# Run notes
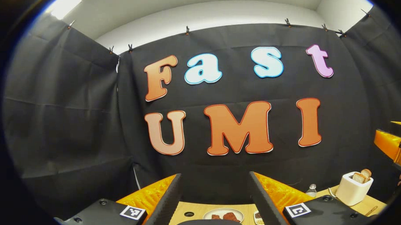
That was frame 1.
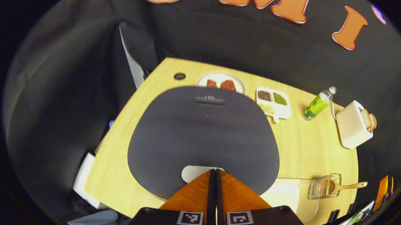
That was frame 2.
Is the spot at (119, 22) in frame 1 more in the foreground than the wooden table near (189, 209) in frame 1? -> no
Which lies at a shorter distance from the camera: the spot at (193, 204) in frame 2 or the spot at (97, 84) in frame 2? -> spot at (193, 204) in frame 2
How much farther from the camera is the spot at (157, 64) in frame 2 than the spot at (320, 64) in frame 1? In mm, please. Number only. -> 387
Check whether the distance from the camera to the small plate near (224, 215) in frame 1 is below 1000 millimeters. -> yes
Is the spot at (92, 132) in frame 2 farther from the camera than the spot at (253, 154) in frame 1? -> yes
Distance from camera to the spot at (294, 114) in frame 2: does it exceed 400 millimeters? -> yes
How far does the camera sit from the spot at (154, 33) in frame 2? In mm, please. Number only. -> 688
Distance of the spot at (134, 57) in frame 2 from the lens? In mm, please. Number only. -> 872
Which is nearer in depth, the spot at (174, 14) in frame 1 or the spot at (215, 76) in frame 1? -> spot at (215, 76) in frame 1
